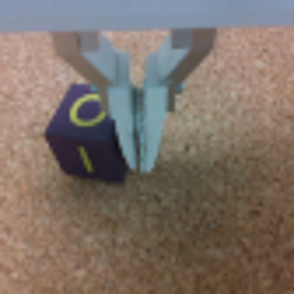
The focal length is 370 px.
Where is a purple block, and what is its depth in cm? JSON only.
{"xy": [82, 138], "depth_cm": 15.8}
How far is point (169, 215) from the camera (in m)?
0.177
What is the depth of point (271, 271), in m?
0.158
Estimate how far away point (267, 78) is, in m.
0.227
